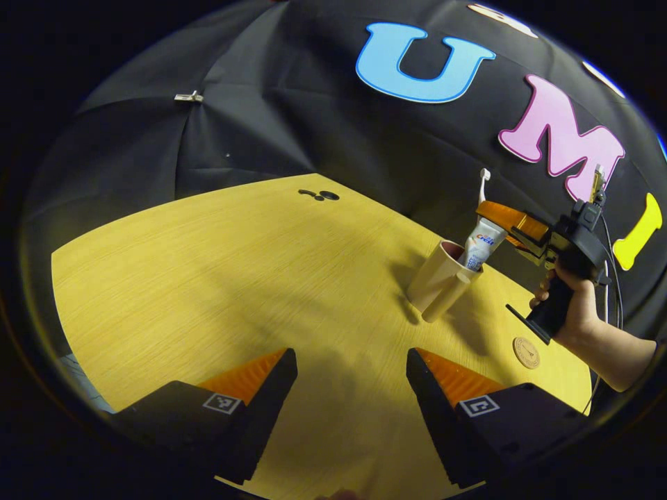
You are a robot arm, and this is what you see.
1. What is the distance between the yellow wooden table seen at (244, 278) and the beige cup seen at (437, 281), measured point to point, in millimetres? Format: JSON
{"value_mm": 244}
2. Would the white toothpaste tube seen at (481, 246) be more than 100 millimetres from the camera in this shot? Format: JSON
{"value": true}
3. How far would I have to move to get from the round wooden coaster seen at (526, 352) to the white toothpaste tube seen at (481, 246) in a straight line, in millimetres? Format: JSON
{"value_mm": 269}
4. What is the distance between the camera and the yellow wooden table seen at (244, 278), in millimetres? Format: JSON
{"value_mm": 251}
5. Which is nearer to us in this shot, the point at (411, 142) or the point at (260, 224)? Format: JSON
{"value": "point at (260, 224)"}
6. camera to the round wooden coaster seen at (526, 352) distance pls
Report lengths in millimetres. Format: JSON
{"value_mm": 244}
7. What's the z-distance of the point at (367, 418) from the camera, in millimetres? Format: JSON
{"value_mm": 144}
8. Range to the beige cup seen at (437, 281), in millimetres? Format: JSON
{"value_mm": 267}
